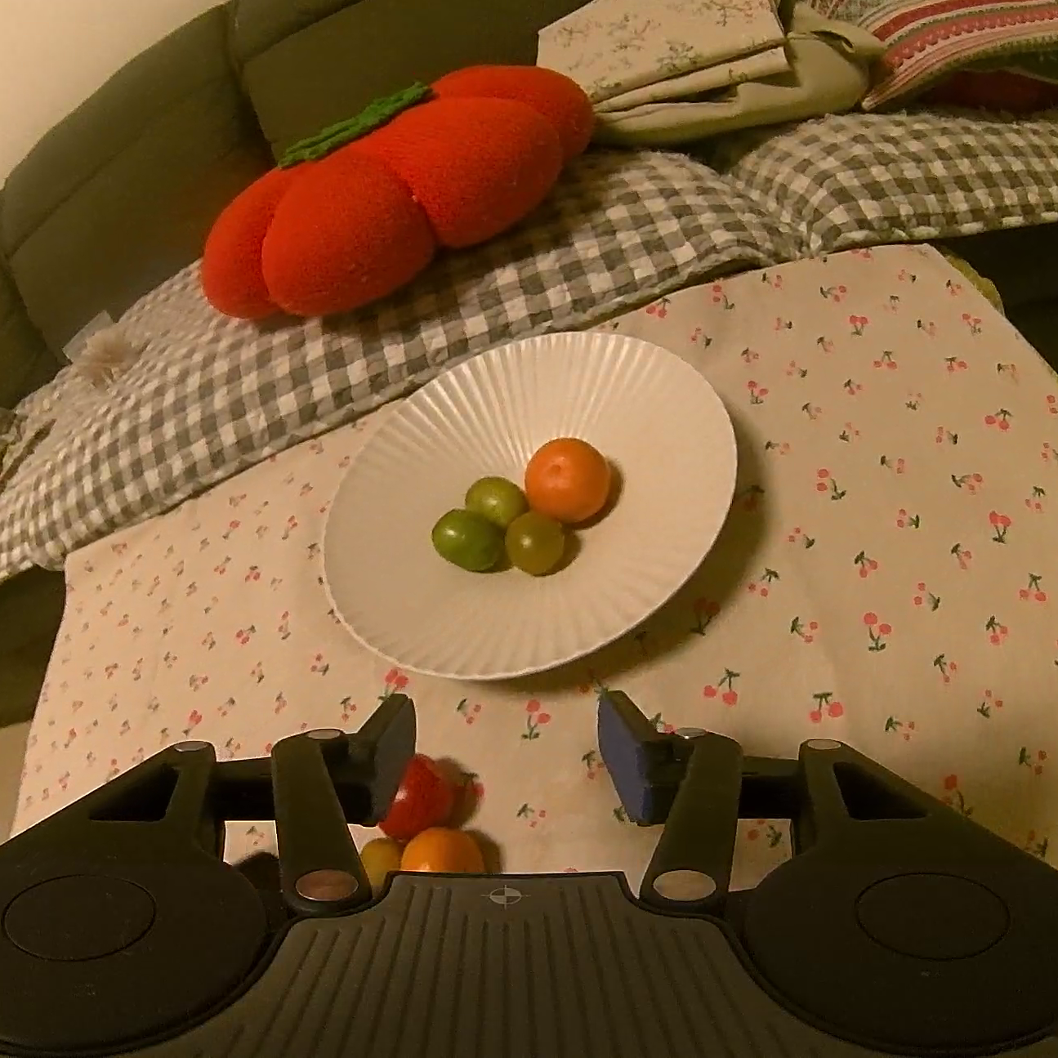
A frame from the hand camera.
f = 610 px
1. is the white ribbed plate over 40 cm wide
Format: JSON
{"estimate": false}
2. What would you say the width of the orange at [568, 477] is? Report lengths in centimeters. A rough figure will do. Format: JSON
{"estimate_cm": 4}
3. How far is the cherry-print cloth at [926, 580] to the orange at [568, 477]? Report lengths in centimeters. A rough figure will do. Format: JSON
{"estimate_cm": 17}
